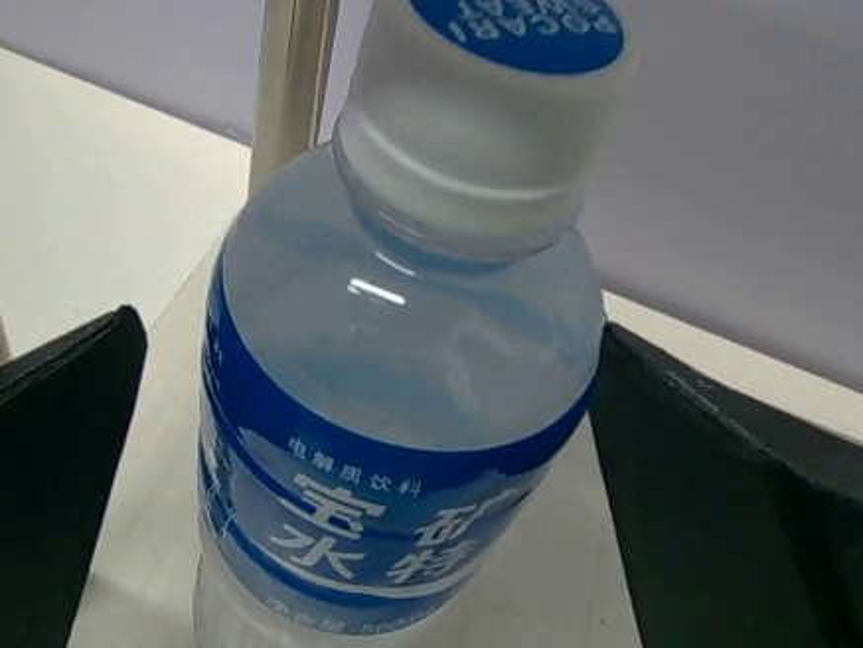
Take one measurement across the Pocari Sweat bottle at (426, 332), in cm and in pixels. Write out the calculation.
True size ~ 5.6 cm
Edges: (207, 311), (596, 350)
Apparent size = sqrt((596 - 207)**2 + (350 - 311)**2) = 391 px
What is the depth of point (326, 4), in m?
0.240
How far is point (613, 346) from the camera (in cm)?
13.0
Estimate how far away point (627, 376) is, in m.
0.124
